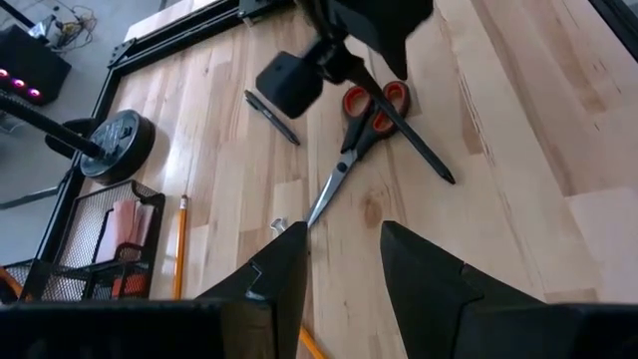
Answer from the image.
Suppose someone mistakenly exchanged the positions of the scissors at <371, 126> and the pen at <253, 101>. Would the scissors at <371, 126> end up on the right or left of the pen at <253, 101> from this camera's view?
left
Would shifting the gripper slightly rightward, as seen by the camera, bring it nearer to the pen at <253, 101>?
no
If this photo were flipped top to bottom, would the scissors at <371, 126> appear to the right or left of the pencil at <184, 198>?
right
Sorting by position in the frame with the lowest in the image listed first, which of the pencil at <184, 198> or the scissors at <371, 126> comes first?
the pencil
